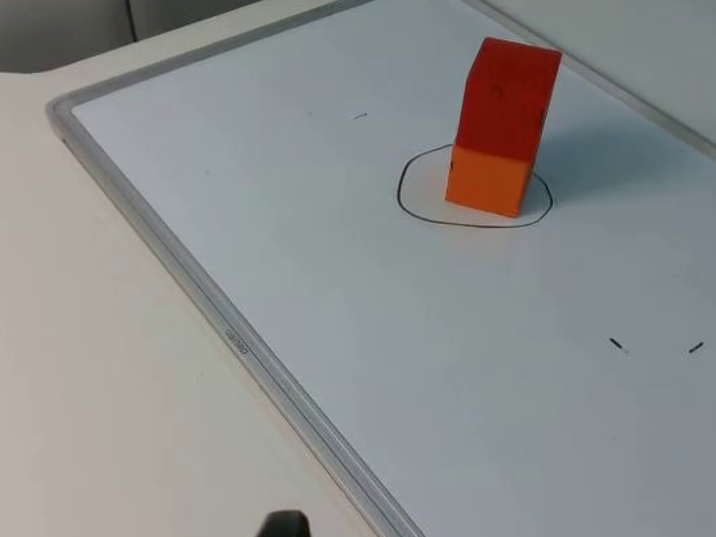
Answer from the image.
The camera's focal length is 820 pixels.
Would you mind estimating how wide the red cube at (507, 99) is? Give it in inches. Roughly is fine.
2 inches
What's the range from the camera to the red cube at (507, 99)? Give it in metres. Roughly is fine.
0.50 metres
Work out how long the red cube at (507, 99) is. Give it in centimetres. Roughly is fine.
11 centimetres
